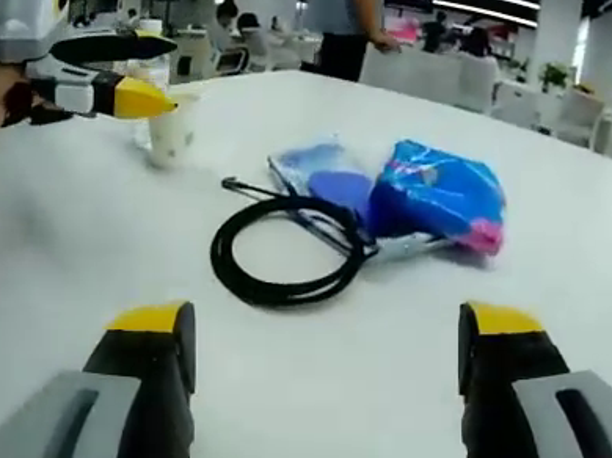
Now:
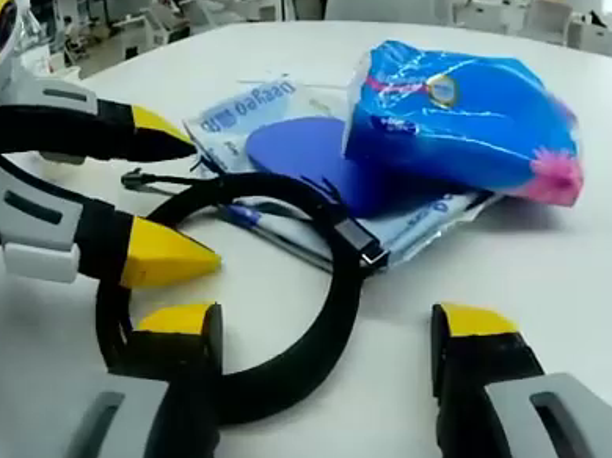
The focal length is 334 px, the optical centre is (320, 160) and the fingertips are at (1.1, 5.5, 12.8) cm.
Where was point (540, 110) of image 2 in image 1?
[486, 196]
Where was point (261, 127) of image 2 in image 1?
[319, 171]
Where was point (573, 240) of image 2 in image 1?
[493, 276]
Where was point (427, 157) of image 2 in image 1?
[411, 209]
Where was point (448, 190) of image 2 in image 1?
[419, 229]
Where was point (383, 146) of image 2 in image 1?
[389, 199]
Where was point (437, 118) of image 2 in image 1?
[422, 189]
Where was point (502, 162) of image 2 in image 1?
[453, 222]
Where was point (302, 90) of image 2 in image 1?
[349, 151]
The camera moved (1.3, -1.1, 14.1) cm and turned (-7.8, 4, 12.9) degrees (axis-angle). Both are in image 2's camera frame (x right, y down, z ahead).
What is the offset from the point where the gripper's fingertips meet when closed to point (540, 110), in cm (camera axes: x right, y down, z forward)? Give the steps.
Match in image 1: (486, 196)
Lens distortion: too large to triangulate
Depth ~ 15.6 cm
Right of the camera ~ 12.3 cm
Down from the camera ~ -2.8 cm
From the fingertips = (right, down, depth) - fingertips = (12.3, -2.8, 15.6) - (1.1, 5.5, 12.8) = (11.2, -8.3, 2.8) cm
If I closed now, would that point be between the fingertips? no
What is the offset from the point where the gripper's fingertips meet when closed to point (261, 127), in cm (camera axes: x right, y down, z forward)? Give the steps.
Match in image 1: (319, 171)
Lens distortion: small
With the camera's turn undone = (319, 171) rotated by (7.8, -4, -12.9) degrees = (293, 128)
Shift in x = 293 - 261 = 32 px
Pixels from centre = 293 - 320 = -27 px
Depth = (focal length * move right - pixels from centre * move ahead) / shift = (334 * 1.3 - (-27) * 14.1) / 32 = (434.2 - (-380.7)) / 32 = 814.9 / 32 = 25.5 cm
Right of the camera = (x - centre x) * depth / focal length = (261 - 320) * 25.5 / 334 = -4.5 cm
Down from the camera = (y - centre y) * depth / focal length = (127 - 160) * 25.5 / 334 = -2.5 cm
From the fingertips = (right, down, depth) - fingertips = (-4.5, -2.5, 25.5) - (1.1, 5.5, 12.8) = (-5.6, -8.0, 12.7) cm
If I closed now, would that point be between the fingertips? no
